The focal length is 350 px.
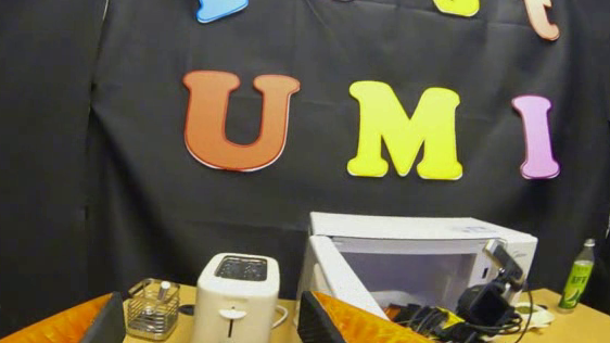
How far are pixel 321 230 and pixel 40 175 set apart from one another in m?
0.632

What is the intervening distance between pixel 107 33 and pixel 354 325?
100.7 cm

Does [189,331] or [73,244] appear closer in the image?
[189,331]

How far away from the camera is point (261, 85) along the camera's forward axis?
86.8cm

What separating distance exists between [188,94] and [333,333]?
0.837 meters

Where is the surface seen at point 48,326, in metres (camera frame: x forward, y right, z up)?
(0.089, -0.087, -0.068)

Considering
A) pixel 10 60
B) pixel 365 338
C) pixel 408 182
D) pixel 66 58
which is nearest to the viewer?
pixel 365 338

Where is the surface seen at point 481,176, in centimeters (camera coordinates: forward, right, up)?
(89.3, 50.4, -2.4)

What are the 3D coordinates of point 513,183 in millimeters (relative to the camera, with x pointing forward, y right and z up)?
(887, 623, -52)

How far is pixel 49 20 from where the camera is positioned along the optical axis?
1.892 feet

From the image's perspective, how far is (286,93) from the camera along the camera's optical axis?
0.877 m

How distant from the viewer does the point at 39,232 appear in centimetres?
62.2

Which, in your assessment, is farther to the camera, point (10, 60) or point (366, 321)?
point (10, 60)

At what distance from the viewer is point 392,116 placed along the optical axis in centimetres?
90.2

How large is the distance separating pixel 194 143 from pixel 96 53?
406mm

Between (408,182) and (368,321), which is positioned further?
(408,182)

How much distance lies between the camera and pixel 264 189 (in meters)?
0.848

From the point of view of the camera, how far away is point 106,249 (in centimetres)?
79.3

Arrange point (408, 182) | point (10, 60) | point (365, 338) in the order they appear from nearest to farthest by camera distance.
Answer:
point (365, 338), point (10, 60), point (408, 182)

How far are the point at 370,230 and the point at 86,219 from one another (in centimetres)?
71.4

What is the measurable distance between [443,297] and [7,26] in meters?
1.094

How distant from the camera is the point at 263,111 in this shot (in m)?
0.864

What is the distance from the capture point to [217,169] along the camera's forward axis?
0.835 m
